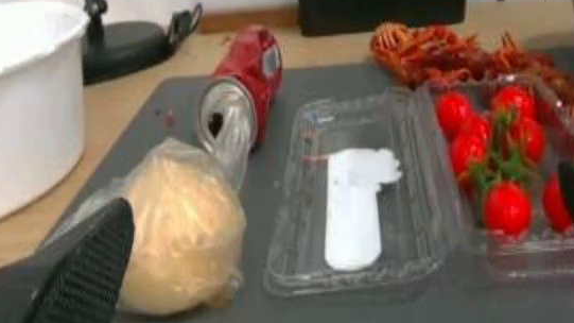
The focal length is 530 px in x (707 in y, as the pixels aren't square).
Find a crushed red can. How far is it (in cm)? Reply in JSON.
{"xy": [223, 139], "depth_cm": 37.6}
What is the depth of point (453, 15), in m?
0.71
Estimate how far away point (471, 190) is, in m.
0.35
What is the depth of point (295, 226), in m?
0.34
